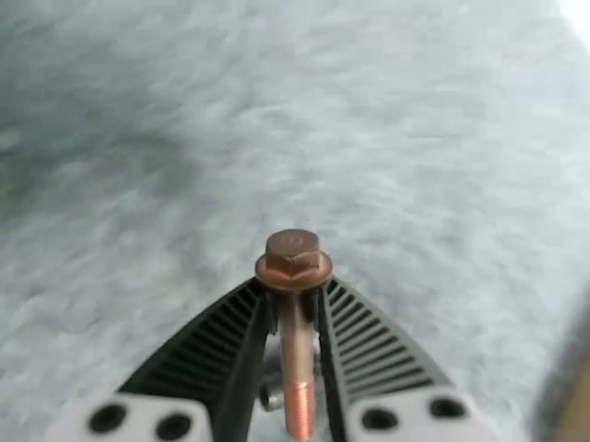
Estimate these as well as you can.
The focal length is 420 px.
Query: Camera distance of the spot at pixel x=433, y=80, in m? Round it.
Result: 0.25 m
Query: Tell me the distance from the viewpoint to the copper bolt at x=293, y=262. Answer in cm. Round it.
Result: 11 cm
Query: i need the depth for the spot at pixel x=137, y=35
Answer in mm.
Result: 167 mm
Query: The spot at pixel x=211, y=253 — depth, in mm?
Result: 177 mm
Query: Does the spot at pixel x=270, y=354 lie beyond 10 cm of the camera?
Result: Yes
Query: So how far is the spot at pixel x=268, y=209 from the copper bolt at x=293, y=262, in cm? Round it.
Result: 8 cm
